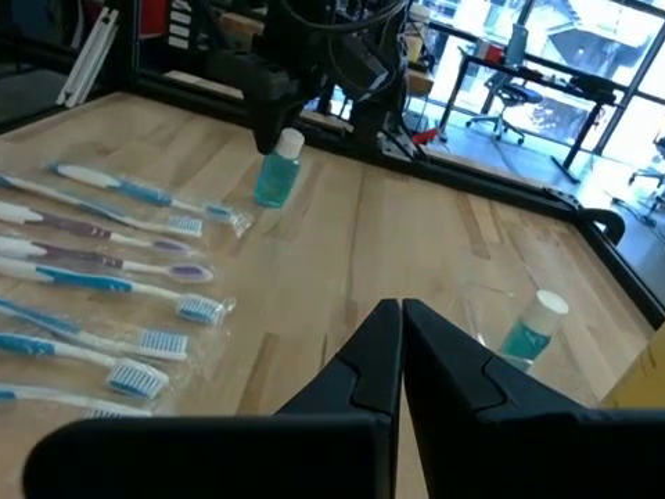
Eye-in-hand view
the white cap near (545, 312) forward offset from the gripper tips along the tool axis ... 0.149 m
left or right from the jaws to the small blue bottle near (280, 167) ... left
fingertips to the small blue bottle near (280, 167) along approach axis ... 0.346 m
the white cap near (545, 312) left-right offset relative to the gripper ... right: 0.099 m
